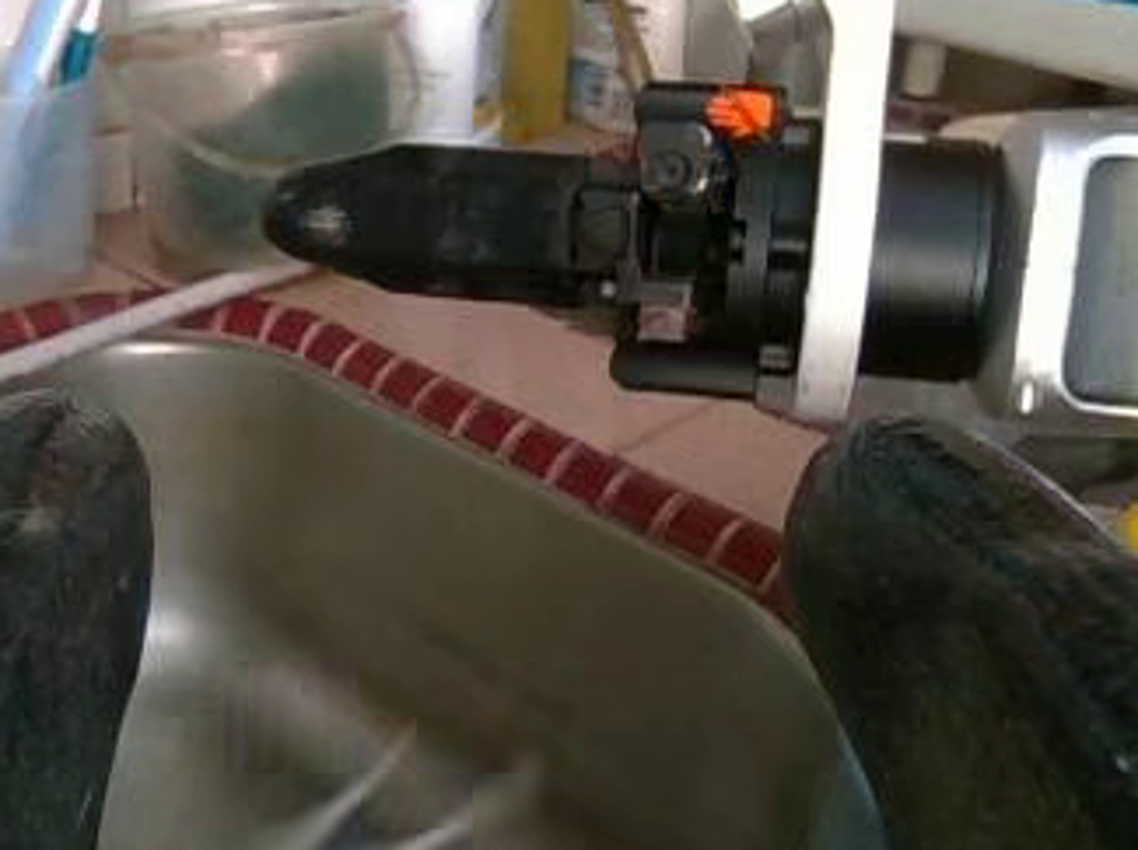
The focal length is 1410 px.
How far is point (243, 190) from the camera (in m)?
0.510
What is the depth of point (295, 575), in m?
0.526
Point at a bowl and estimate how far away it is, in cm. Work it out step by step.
Position in the image: (246, 92)
Edges: (136, 156), (417, 97)
Size in the image = sqrt((417 - 136)^2 + (156 - 97)^2) = 287 px
True size ≈ 11.1 cm
Depth = focal length * true size / size in the image = 1410 * 11.1 / 287 = 54.5 cm
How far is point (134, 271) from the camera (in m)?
0.540
